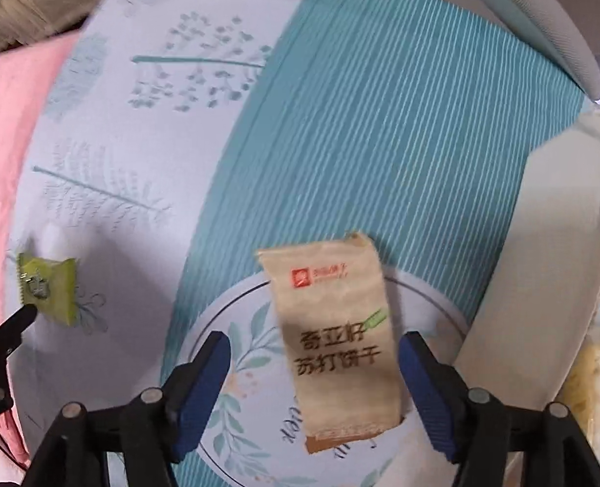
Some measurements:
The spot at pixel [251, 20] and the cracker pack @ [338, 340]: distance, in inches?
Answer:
Around 9.1 inches, point to point.
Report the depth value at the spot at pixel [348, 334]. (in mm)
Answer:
The depth is 161 millimeters.
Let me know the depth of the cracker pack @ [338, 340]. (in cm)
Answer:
Close to 16.1 centimeters.
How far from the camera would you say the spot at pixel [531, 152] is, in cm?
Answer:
Somewhere near 16.2 centimeters.
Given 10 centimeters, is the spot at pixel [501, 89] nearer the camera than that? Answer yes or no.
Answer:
No.
